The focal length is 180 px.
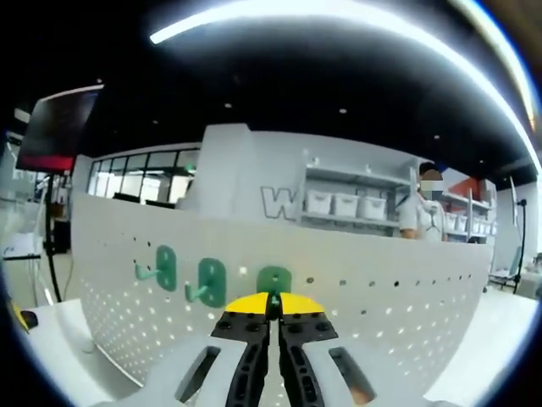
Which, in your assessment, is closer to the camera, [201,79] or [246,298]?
[246,298]

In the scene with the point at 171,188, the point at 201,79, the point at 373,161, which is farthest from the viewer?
the point at 171,188

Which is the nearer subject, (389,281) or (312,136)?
(389,281)

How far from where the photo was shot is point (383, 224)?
185.5 cm

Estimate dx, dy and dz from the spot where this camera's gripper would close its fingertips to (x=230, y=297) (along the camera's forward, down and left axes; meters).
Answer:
(0.003, 0.016, 0.046)

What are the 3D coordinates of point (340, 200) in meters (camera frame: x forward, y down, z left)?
(1.966, -0.104, -0.757)

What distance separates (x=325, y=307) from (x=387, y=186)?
2.713m

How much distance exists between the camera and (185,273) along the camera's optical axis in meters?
0.137

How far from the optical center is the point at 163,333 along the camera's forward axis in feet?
0.450

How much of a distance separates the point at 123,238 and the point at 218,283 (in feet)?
0.432

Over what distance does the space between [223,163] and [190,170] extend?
1.202 metres

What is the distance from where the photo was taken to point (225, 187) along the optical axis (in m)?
2.589

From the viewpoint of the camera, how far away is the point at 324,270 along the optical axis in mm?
124

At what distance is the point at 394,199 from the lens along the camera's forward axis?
2473mm

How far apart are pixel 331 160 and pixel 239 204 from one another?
1594mm

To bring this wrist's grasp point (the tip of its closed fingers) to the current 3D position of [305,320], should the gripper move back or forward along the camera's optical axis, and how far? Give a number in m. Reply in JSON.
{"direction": "back", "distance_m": 0.055}

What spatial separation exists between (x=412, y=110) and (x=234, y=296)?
2980 millimetres

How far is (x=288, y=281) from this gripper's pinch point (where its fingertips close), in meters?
0.004

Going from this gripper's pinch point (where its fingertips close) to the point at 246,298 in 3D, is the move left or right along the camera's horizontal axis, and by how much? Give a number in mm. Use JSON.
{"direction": "left", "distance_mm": 28}

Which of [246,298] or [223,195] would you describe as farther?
[223,195]

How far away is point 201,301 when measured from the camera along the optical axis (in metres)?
0.134

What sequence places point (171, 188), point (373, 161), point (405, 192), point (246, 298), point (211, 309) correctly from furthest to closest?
point (171, 188), point (373, 161), point (405, 192), point (211, 309), point (246, 298)

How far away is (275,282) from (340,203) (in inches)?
78.40

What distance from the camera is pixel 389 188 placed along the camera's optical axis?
2342mm

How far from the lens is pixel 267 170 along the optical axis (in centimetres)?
273.5

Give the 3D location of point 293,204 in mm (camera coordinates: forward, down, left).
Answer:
(2624, -71, -284)

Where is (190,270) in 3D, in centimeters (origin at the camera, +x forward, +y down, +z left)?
(13.7, 5.2, 7.2)
